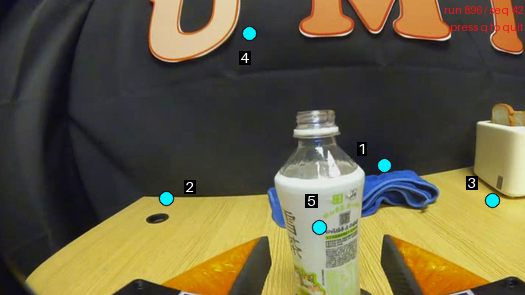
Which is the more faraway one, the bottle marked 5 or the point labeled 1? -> The point labeled 1.
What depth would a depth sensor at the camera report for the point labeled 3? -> 11.4 inches.
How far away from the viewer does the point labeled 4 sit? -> 18.6 inches.
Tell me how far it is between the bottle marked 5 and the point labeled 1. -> 18.6 inches.
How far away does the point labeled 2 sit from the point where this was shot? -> 24.9 inches.
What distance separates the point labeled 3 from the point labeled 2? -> 31.7 inches.
